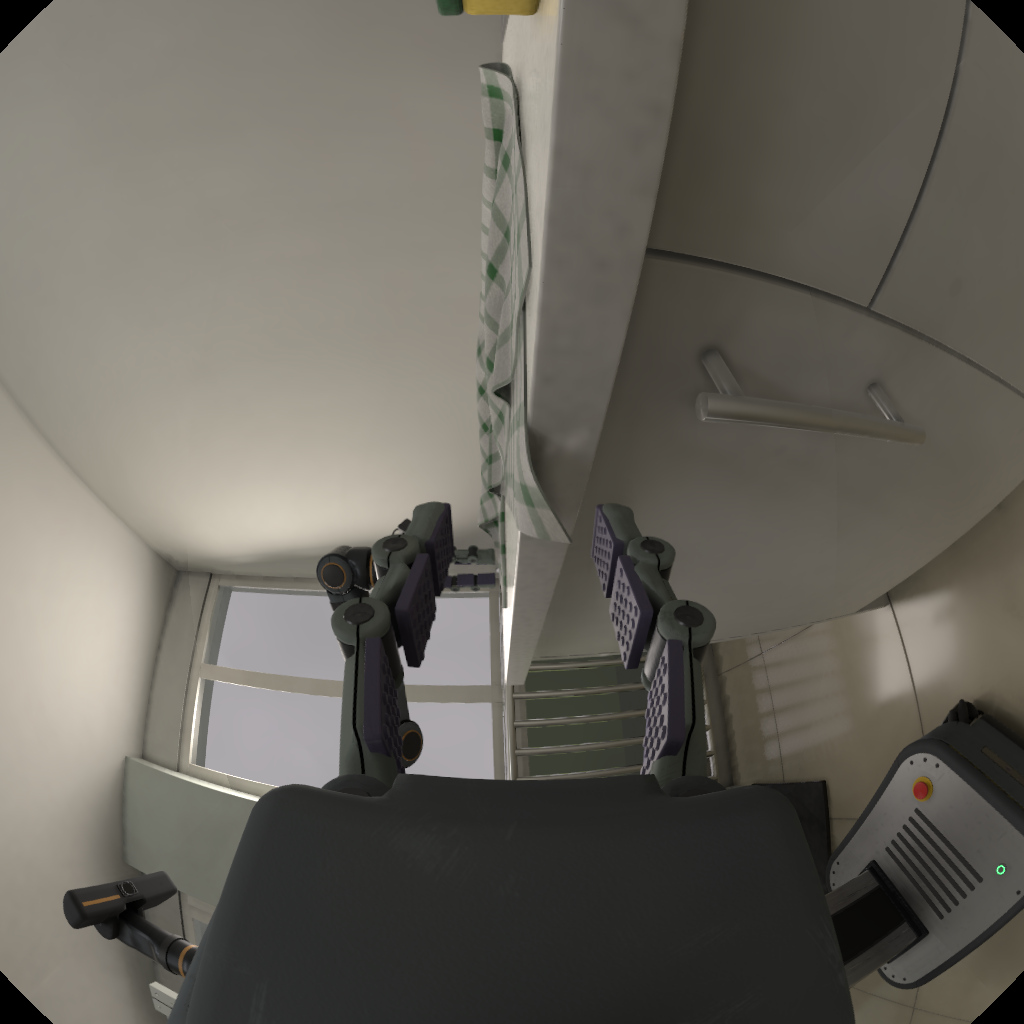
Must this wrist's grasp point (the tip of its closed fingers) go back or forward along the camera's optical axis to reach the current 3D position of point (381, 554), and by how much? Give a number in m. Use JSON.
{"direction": "back", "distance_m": 0.023}

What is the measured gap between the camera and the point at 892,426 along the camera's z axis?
15.2cm

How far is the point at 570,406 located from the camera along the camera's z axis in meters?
0.149

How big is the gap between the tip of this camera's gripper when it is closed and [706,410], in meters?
0.091

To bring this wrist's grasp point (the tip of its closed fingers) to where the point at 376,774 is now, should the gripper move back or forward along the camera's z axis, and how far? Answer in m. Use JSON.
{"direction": "back", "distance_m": 0.076}

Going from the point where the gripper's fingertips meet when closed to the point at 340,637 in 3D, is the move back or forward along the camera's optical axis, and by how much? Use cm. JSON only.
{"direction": "back", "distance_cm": 5.1}

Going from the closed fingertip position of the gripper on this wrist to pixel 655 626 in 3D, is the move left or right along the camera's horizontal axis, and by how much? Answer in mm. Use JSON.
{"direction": "right", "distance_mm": 35}

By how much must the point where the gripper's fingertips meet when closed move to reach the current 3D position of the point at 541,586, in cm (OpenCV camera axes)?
(1.7, 3.8, 14.8)

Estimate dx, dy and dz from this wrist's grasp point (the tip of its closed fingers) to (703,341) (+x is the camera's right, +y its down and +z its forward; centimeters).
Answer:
(8.5, -9.3, 2.7)

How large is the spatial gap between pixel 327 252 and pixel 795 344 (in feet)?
2.470

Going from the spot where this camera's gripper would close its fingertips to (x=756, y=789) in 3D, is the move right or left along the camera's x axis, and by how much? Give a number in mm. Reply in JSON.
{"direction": "right", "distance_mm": 30}

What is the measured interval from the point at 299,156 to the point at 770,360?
0.740 metres

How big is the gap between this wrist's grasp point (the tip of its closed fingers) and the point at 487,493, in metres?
0.423

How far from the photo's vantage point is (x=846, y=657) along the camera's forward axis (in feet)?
2.644

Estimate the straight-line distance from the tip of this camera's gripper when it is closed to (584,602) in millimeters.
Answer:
312

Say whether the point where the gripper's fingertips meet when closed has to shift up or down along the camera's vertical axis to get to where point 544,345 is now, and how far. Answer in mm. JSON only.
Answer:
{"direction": "up", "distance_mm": 68}

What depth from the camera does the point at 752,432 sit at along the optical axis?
0.218m

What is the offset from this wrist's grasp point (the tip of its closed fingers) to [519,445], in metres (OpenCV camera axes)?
(-0.001, -0.042, 0.030)

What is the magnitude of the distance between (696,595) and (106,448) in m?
1.679

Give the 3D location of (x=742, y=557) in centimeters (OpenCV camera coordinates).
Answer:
(22.7, 4.5, 36.4)
